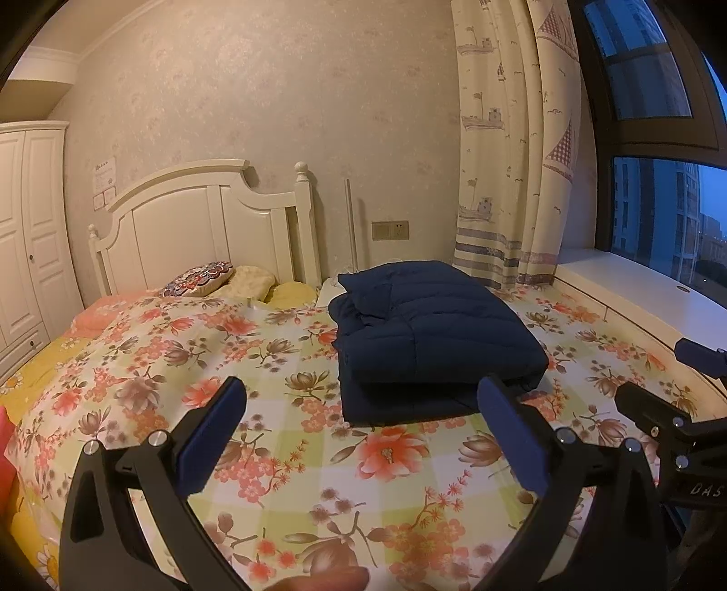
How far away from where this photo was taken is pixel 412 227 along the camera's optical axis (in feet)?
4.304

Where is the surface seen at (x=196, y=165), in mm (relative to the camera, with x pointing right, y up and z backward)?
(-808, 651, -1080)

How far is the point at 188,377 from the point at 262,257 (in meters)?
0.984

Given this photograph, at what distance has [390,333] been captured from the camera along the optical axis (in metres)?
0.292

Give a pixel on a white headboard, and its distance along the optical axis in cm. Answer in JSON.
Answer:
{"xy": [205, 223], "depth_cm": 121.3}

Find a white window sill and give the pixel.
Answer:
(636, 287)

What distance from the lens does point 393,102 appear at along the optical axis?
1.081 metres

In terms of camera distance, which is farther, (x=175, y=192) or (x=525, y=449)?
(x=175, y=192)

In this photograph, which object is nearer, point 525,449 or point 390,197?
point 525,449

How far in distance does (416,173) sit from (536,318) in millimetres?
953

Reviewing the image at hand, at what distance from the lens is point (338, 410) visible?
33.8cm

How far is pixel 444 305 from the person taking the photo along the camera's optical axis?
34.0 centimetres

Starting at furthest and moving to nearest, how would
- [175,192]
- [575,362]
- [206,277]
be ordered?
[175,192]
[206,277]
[575,362]

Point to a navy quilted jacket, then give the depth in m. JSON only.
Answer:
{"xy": [432, 337], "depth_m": 0.286}

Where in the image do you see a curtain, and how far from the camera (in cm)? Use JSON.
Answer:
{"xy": [514, 146], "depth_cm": 71.7}

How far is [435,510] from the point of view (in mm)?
196

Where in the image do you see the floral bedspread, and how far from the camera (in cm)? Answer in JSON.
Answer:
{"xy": [227, 355], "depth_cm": 47.6}

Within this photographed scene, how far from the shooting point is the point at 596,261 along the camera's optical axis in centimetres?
65.9

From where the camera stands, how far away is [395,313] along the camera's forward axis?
0.355m

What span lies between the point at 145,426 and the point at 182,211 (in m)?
1.267

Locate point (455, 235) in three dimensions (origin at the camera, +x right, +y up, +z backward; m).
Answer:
(0.464, 0.320, -1.331)

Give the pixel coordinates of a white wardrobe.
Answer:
[27,237]

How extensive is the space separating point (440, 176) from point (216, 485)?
138.0 cm
